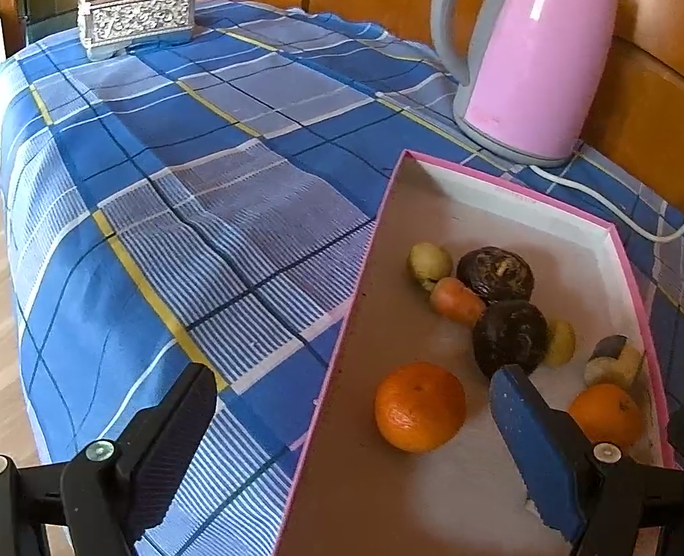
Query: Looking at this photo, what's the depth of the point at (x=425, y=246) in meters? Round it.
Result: 0.22 metres.
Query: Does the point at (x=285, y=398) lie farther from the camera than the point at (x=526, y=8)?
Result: Nope.
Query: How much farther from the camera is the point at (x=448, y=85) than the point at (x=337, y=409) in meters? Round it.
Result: 0.28 metres.
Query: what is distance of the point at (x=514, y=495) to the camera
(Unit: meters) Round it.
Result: 0.16 metres.
